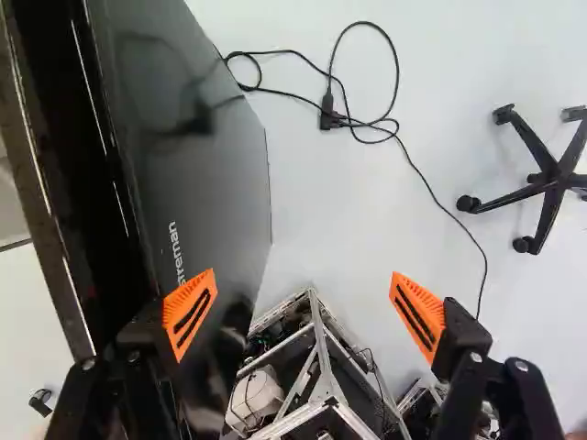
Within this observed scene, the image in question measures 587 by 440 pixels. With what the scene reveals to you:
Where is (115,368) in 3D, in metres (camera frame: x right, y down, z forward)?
(-0.089, 0.067, 0.102)

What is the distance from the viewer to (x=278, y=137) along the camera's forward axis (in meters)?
0.849

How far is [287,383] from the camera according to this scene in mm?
640

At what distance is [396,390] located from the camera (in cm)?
120.9

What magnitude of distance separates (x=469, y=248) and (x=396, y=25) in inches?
38.55

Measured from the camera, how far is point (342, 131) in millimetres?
862

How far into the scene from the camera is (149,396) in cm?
8.7

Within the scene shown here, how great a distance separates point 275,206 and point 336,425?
71.7 cm

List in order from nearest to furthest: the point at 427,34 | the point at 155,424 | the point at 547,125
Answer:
the point at 155,424, the point at 427,34, the point at 547,125

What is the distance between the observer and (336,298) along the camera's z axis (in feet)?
3.404

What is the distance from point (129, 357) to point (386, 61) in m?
1.061

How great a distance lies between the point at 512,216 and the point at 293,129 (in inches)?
42.18

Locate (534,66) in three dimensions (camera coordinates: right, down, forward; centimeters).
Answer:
(94.5, -65.9, 84.1)

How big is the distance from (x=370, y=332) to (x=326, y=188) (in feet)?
2.473

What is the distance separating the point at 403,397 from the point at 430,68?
158.9 cm

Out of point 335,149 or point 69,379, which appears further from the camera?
point 335,149

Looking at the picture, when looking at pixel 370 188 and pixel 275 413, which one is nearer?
pixel 275 413

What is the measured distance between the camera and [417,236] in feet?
3.260

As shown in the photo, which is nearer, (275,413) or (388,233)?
(275,413)

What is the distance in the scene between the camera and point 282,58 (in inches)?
30.78

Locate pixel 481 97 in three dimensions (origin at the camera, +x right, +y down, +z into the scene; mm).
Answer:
(720, -526, 861)

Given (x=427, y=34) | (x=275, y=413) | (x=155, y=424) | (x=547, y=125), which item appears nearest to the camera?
(x=155, y=424)

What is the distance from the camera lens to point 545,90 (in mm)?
868
